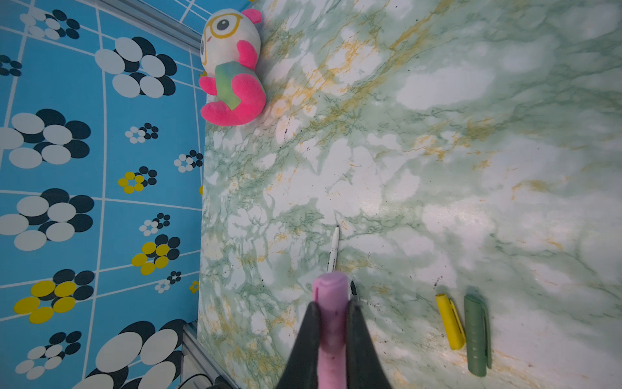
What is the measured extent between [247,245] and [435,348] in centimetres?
33.4

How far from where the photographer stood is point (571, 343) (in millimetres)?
153

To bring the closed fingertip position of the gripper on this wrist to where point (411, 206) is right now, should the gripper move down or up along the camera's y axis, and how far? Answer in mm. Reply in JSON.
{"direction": "up", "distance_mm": 33}

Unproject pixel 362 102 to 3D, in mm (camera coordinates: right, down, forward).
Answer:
(42, -99, 266)

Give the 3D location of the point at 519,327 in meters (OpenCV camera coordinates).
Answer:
(0.150, 0.103, 0.170)

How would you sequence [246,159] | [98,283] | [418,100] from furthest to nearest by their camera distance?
[98,283] → [246,159] → [418,100]

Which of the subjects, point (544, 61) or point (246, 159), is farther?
point (246, 159)

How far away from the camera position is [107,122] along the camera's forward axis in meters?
0.47

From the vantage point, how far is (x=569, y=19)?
15.9cm

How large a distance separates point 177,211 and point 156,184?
8.1cm

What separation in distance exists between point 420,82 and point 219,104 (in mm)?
311

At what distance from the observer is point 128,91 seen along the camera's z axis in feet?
1.63

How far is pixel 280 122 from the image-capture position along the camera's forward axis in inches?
14.37

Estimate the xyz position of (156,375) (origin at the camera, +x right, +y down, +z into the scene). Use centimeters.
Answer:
(-44.3, 44.8, 55.5)

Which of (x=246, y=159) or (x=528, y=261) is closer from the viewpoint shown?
(x=528, y=261)

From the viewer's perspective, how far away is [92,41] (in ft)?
1.48

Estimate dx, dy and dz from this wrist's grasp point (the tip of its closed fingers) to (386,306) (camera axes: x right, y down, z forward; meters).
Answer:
(0.064, 0.071, 0.144)

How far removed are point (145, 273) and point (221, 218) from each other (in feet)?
0.83

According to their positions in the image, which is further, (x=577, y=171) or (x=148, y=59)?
(x=148, y=59)

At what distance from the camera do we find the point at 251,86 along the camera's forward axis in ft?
1.10

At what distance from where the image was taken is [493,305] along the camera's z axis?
0.18 meters

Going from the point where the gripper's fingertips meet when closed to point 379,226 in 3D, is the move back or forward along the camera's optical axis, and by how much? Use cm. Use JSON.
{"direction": "forward", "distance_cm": 15.2}

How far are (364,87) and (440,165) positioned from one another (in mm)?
128

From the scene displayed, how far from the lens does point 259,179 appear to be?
398 mm

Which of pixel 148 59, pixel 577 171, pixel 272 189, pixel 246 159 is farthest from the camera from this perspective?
pixel 148 59

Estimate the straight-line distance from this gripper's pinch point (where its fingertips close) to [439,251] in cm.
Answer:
15.5

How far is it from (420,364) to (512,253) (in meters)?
0.14
